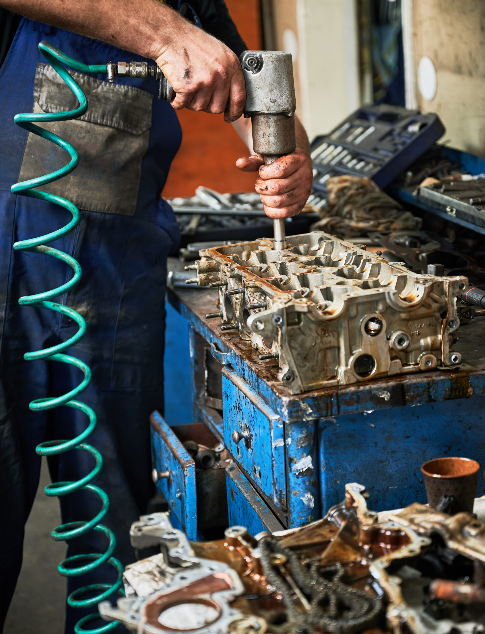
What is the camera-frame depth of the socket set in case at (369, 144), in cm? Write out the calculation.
Edge pixels: (312, 192), (419, 111)
Real size parallel to the image plane ~ 33.7 cm
Apparent size = sqrt((419 - 312)**2 + (192 - 111)**2) = 134 px
Focal length ~ 1470 px
Depth = focal length * real size / apparent size = 1470 * 33.7 / 134 = 369.7 cm
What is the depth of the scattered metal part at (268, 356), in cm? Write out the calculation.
Edge pixels: (258, 357), (278, 354)
Real size parallel to the image plane ~ 3.1 cm
Apparent size = sqrt((278 - 258)**2 + (357 - 354)**2) = 20 px
Depth = focal length * real size / apparent size = 1470 * 3.1 / 20 = 227.8 cm
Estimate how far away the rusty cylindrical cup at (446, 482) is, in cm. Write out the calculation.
Edge pixels: (420, 468), (479, 468)
Real size parallel to the image plane ~ 8.3 cm
Apparent size = 479 - 420 = 59 px
Depth = focal length * real size / apparent size = 1470 * 8.3 / 59 = 206.8 cm
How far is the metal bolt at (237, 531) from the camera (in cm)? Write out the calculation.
Edge pixels: (224, 532), (247, 530)
Real size parallel to the image plane ~ 3.2 cm
Apparent size = sqrt((247 - 224)**2 + (532 - 530)**2) = 23 px
Depth = focal length * real size / apparent size = 1470 * 3.2 / 23 = 204.5 cm
